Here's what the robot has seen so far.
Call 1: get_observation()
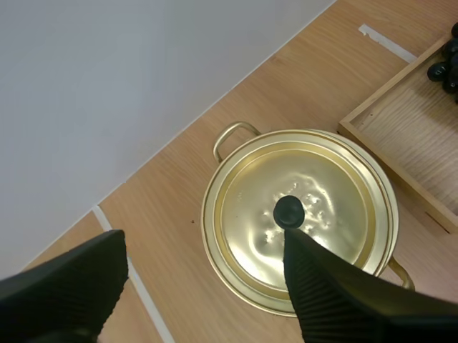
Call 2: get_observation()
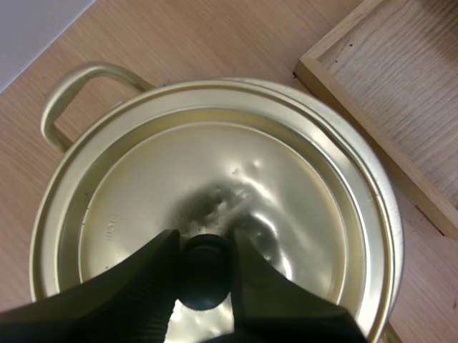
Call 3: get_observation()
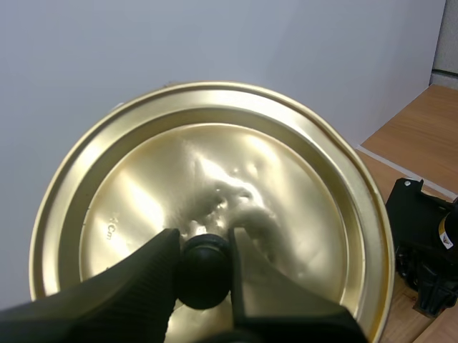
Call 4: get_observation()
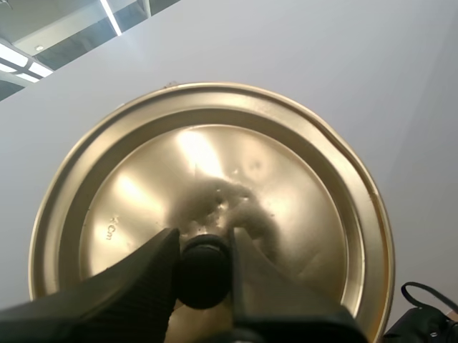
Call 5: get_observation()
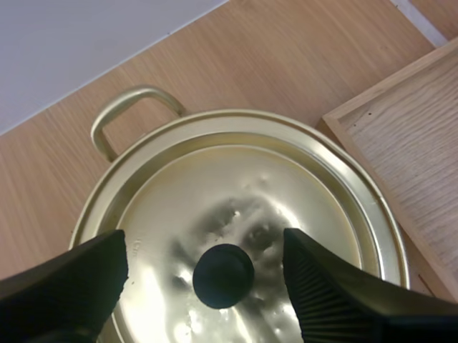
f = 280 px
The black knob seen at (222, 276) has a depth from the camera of 0.116 m.
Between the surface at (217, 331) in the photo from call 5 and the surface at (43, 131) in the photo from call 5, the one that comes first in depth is the surface at (217, 331) in the photo from call 5.
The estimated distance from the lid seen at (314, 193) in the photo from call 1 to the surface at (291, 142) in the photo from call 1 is 0.057 m.
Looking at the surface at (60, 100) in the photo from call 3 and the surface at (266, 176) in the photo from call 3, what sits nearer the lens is the surface at (266, 176) in the photo from call 3.
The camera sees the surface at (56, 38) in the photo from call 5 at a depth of 0.225 m.
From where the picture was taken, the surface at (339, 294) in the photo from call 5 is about 0.066 m away.
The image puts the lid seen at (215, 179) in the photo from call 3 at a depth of 0.143 m.
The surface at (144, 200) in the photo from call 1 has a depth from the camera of 0.391 m.
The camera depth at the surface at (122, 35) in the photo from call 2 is 0.216 m.
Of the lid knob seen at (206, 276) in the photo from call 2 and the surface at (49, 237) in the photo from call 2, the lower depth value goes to the lid knob seen at (206, 276) in the photo from call 2.
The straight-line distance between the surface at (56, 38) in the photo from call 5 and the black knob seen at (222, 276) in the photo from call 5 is 0.234 m.
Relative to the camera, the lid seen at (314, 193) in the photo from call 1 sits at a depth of 0.258 m.
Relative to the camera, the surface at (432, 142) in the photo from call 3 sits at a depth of 0.582 m.
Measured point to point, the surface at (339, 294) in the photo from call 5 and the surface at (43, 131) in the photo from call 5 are 0.278 m apart.
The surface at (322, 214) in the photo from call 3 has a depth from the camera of 0.141 m.
